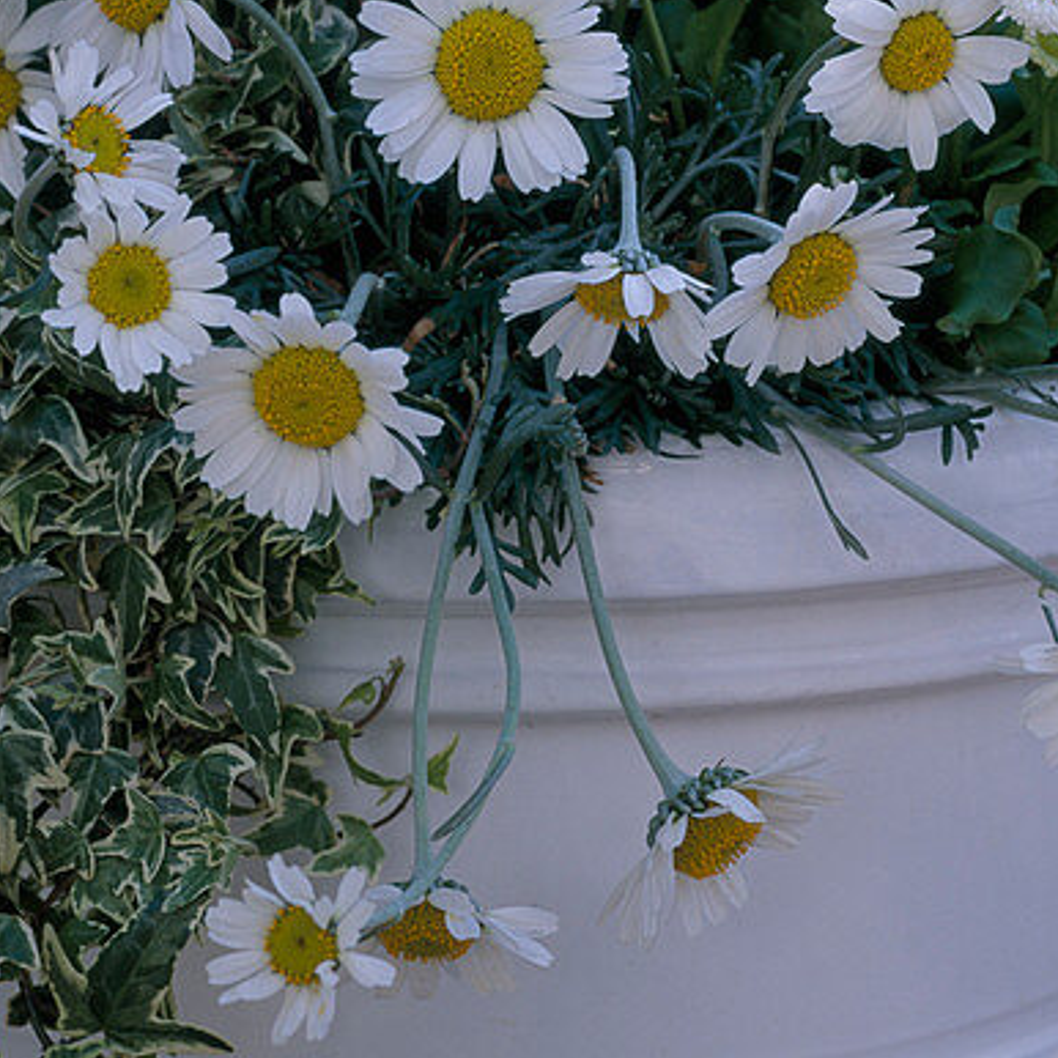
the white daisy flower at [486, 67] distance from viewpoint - 113 cm
